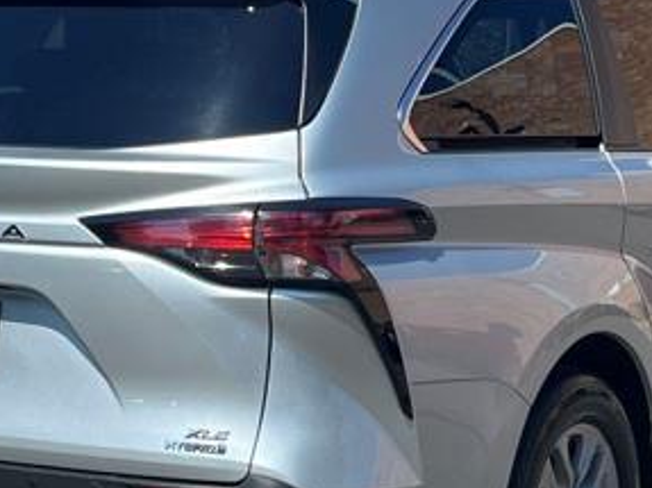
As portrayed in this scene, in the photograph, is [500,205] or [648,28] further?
[648,28]

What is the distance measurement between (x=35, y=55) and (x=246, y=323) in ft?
2.90

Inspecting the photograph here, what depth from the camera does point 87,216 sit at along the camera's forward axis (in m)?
4.01

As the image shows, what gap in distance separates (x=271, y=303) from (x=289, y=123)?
41cm

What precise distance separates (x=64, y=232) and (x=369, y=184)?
670mm

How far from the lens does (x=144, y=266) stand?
395 centimetres

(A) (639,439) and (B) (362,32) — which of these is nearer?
(B) (362,32)

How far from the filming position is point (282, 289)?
12.8ft

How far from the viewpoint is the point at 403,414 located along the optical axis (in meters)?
4.01

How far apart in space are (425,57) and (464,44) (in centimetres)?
20

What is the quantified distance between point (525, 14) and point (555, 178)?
0.47 metres

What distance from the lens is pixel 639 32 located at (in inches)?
206

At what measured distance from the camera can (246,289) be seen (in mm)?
3899

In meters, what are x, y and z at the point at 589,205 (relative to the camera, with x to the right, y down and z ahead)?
(0.67, -0.10, 4.68)

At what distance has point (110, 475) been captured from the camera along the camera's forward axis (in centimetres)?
397

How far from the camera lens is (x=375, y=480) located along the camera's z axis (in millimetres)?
3963

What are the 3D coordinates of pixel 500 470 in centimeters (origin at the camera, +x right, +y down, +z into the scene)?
(41, 53, 428)

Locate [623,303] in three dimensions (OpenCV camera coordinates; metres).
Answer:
(0.76, 0.15, 4.74)

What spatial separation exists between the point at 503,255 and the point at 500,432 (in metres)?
0.41

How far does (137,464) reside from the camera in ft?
13.0

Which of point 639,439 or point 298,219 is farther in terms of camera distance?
point 639,439
